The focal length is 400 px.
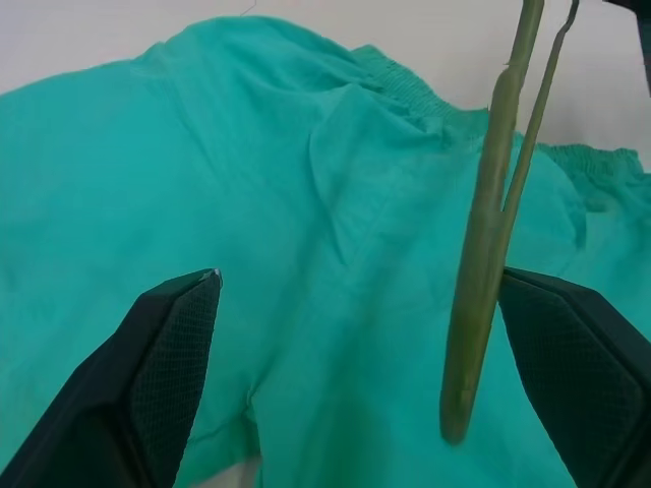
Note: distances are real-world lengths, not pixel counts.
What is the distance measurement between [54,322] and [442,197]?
0.642ft

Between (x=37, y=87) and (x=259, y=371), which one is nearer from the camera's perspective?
(x=259, y=371)

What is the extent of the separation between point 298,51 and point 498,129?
0.228 meters

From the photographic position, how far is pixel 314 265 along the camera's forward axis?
19.7 centimetres

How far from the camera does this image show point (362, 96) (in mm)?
262

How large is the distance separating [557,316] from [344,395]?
0.350ft

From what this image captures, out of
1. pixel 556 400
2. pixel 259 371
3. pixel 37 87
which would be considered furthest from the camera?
pixel 37 87

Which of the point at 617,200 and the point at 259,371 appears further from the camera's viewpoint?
the point at 617,200

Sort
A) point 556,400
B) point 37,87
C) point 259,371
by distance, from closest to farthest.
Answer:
point 556,400
point 259,371
point 37,87

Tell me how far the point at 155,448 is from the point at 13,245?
16.6 cm

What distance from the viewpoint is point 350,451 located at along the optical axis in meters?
0.151

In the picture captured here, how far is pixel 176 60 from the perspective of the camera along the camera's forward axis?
267mm

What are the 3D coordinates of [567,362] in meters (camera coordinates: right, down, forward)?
(0.044, 0.021, 0.072)

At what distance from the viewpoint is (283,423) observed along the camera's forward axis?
15.6cm

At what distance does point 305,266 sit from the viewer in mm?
196

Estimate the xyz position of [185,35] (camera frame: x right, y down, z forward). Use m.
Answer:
(-0.100, -0.149, 0.280)

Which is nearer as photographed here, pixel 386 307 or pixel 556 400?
pixel 556 400

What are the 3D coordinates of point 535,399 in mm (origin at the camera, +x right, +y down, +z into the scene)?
(44, 32, 83)

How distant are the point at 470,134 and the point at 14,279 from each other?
10.45 inches

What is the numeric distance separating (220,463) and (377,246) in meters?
0.119

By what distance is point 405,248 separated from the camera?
0.205 meters

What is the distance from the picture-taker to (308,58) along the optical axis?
280 mm

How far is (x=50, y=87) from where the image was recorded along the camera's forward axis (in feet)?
0.783
